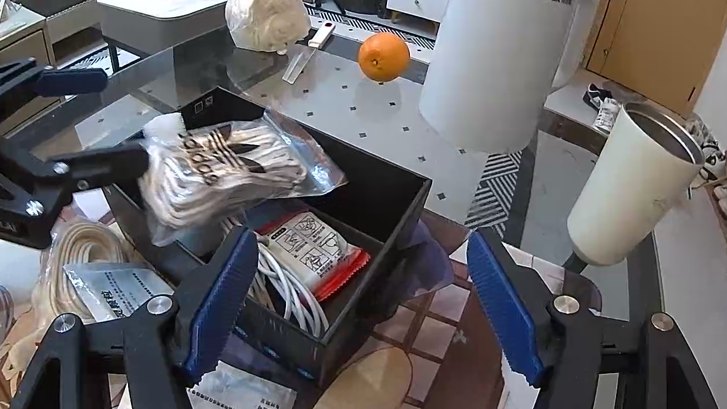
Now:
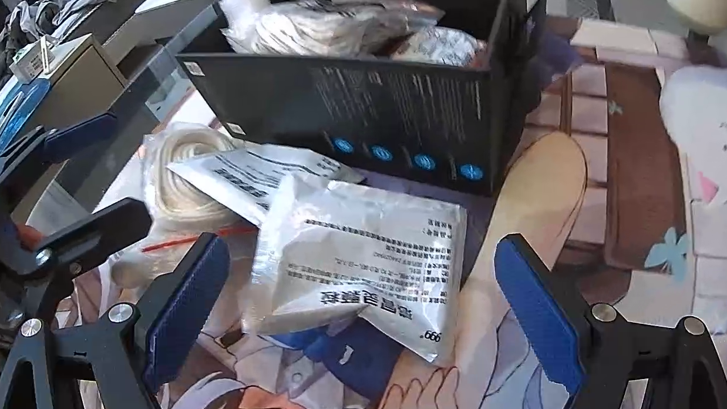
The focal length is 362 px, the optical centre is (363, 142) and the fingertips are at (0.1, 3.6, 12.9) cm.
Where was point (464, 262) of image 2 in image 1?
out of view
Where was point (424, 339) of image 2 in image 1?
out of view
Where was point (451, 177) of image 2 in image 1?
[290, 368]
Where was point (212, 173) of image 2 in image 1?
[99, 295]
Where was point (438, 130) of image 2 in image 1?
[283, 347]
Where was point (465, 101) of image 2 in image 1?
[305, 348]
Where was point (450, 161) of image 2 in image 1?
[290, 362]
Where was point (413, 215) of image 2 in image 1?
[250, 392]
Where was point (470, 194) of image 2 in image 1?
[303, 381]
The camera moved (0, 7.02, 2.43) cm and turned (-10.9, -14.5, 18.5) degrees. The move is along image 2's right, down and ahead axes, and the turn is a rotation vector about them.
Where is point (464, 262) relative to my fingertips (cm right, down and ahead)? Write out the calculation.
In image 1: out of view, so can't triangulate
Estimated depth ≈ 14.0 cm
Right of the camera ≈ 4.2 cm
Down from the camera ≈ 5.0 cm
Offset = (right, down, depth) - fingertips = (4.2, 5.0, 14.0) - (0.1, 3.6, 12.9) = (4.1, 1.4, 1.1) cm
Would the fingertips close on that exact spot? maybe
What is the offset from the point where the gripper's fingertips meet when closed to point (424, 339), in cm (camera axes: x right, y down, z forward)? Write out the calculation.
In image 1: out of view, so can't triangulate
Estimated depth ≈ 11.4 cm
Right of the camera ≈ 2.2 cm
Down from the camera ≈ 7.0 cm
Offset = (right, down, depth) - fingertips = (2.2, 7.0, 11.4) - (0.1, 3.6, 12.9) = (2.1, 3.4, -1.5) cm
Would the fingertips close on that exact spot? no
